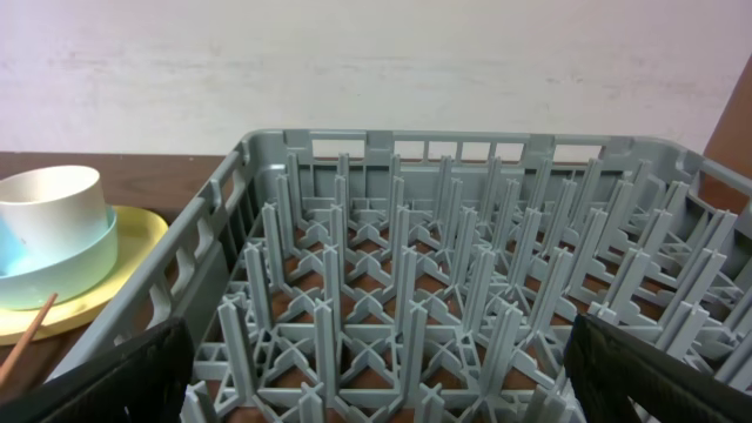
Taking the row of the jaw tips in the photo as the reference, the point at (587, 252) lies above it.
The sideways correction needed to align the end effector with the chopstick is 24 cm left.
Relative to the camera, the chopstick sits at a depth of 26 cm.
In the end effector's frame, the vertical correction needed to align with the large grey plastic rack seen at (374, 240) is 13 cm down.
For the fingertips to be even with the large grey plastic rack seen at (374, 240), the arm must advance 28 cm.
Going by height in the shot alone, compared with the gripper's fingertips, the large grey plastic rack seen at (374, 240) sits higher.
